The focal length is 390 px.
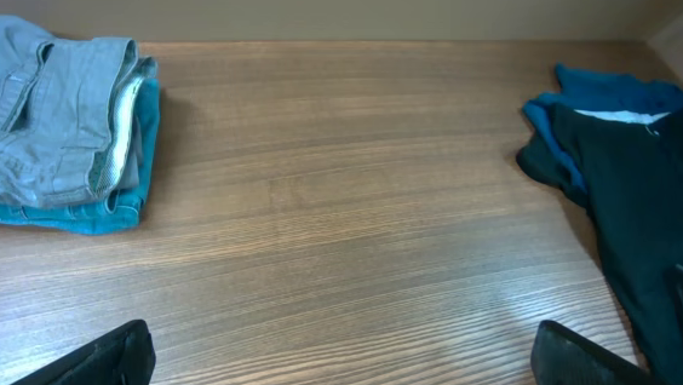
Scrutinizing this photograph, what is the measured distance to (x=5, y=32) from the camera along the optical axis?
449 mm

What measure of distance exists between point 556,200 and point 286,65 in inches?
18.89

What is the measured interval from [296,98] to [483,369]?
45.4 cm

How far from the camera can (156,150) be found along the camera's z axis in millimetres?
519

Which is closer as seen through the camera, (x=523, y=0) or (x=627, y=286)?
(x=627, y=286)

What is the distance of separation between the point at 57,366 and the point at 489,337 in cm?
49.0

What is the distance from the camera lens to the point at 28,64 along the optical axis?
44.3cm

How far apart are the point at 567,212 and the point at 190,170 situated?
0.556 meters

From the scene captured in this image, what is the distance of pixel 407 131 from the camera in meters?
0.621

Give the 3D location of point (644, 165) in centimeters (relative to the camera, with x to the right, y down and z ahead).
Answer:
(51.5, -4.6, 65.5)

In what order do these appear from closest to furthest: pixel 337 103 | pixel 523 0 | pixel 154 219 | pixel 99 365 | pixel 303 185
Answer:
pixel 99 365 → pixel 154 219 → pixel 303 185 → pixel 337 103 → pixel 523 0

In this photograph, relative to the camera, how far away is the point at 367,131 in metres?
0.605

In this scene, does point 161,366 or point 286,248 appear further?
point 286,248

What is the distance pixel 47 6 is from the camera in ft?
1.752

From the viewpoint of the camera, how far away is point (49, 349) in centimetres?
38.2

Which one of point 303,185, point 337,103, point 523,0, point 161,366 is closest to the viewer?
point 161,366

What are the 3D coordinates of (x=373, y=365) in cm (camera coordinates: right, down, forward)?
(3.6, 19.2, 43.2)

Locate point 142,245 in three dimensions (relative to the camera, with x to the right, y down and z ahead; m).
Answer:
(-0.229, 0.061, 0.451)

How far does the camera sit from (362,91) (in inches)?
25.48

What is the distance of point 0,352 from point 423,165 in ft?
1.758

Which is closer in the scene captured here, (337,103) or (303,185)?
(303,185)

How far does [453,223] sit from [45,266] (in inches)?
19.44

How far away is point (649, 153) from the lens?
673 mm
